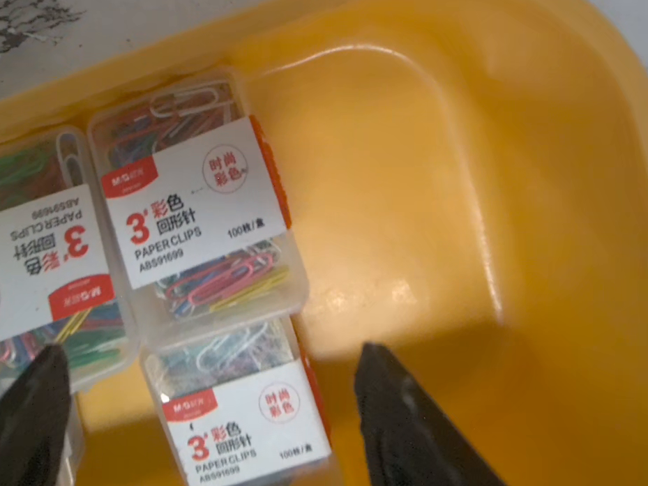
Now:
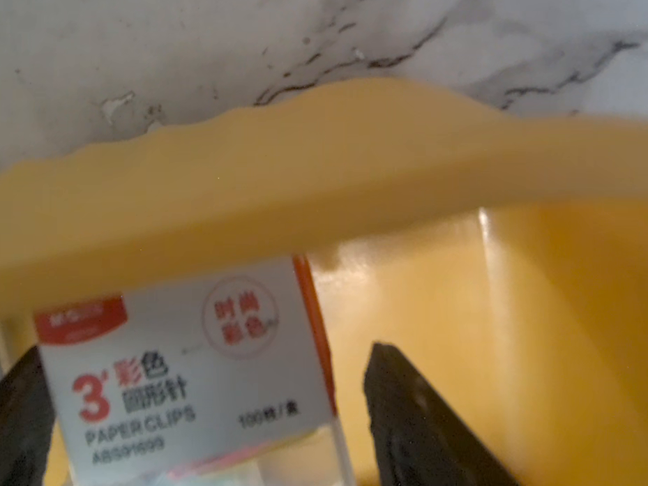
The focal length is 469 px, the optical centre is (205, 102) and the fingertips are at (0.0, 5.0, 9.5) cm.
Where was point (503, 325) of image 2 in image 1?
[467, 176]
